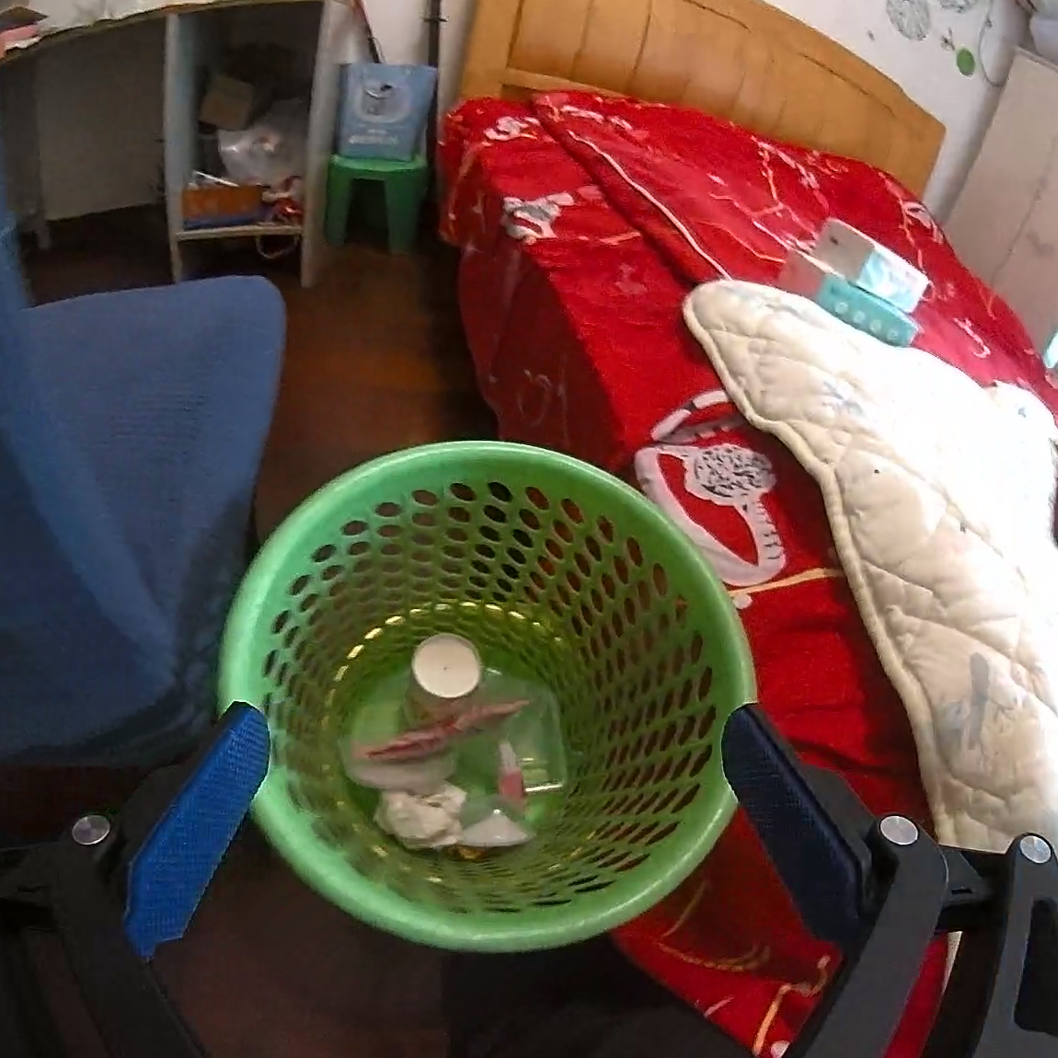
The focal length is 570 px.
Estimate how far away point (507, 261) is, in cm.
70.2
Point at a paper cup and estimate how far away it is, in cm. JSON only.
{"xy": [444, 671], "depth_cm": 42.3}
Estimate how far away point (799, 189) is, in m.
1.061
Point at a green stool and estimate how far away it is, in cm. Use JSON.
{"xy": [405, 189], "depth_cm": 129.3}
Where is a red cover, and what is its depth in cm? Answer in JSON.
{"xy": [631, 259], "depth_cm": 56.5}
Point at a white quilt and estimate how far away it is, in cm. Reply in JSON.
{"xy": [981, 618], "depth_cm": 22.0}
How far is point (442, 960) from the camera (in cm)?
50.5
